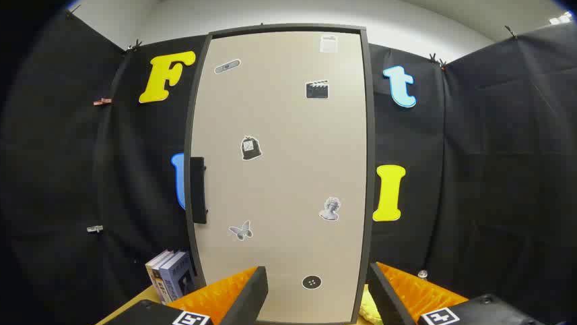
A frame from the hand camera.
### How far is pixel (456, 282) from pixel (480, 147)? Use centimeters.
76.1 cm

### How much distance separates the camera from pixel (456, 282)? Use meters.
0.677 m

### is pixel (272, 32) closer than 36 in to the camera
Yes

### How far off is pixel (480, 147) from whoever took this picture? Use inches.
28.1 in

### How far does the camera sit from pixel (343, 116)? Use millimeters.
399 mm

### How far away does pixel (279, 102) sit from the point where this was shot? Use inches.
16.3 in

